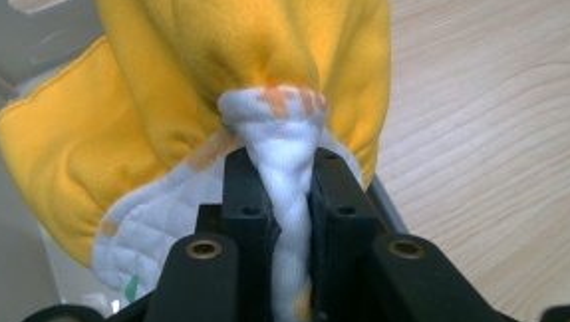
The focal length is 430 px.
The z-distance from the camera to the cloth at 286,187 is 84mm.
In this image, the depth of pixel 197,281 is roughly 63mm.
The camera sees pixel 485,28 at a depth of 336mm.
